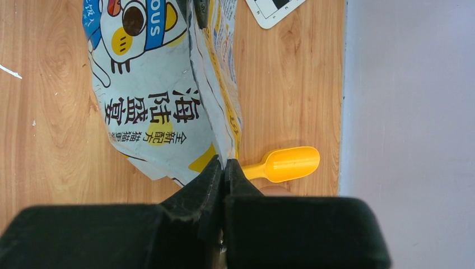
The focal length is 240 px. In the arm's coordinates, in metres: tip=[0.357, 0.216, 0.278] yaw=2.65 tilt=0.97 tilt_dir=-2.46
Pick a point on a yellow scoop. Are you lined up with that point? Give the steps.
Yellow scoop: at (287, 163)
Going straight down, the gripper lands at: (151, 143)
Gap right in the image ~ 0.226 m
Gap up in the image ~ -0.042 m
Image right, in the arm's axes = (cos(yaw), sin(yaw)) = (cos(2.65), sin(2.65)) = (-0.882, 0.472)
Image up, in the arm's axes = (-sin(yaw), cos(yaw)) = (-0.472, -0.882)
Move = gap right * image right + gap up * image up = 0.226 * (-0.882, 0.472) + (-0.042) * (-0.472, -0.882) = (-0.180, 0.144) m
Target = tip + move = (0.357, 0.216) + (-0.180, 0.144) = (0.177, 0.360) m
Distance to move = sqrt((-0.180)**2 + 0.144**2) = 0.231 m
Lined up (within 0.02 m)? 0.231 >= 0.02, so no
